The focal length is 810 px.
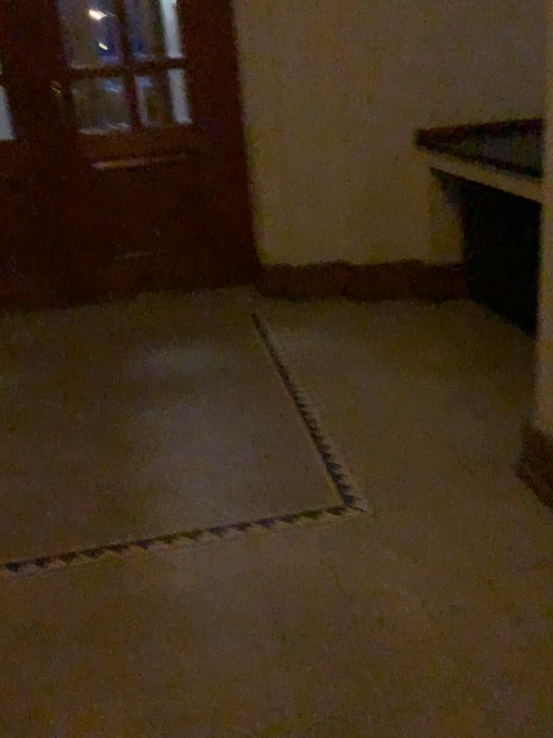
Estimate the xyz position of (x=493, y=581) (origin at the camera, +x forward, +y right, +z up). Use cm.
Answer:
(228, 61, -59)

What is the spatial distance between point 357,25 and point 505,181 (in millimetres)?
1277

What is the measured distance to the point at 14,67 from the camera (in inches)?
187

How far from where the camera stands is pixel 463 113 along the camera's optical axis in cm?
451

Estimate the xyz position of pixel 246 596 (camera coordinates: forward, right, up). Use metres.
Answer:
(2.33, -0.08, -0.65)

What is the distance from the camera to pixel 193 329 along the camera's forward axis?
15.2 ft

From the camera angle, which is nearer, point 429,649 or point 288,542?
point 429,649

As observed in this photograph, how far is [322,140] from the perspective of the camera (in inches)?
185

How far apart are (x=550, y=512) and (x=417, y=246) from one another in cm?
245

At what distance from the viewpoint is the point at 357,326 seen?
4.46 metres

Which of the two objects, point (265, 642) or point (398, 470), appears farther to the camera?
point (398, 470)

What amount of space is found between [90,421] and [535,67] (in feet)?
10.1

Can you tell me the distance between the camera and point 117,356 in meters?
4.33

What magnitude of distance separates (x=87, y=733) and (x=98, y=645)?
301 millimetres

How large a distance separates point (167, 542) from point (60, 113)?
3249 mm

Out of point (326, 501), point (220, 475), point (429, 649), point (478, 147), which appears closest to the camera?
point (429, 649)

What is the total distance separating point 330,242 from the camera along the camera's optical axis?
4.89 m

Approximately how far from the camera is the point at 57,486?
304 cm

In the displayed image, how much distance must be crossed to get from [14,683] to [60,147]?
3.67 metres

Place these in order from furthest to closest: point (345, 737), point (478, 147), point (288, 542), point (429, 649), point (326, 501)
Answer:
point (478, 147) > point (326, 501) > point (288, 542) > point (429, 649) > point (345, 737)

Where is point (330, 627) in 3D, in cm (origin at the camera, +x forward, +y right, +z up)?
(217, 14, -69)

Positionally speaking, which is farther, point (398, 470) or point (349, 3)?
point (349, 3)

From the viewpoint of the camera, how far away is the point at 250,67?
4.68 meters
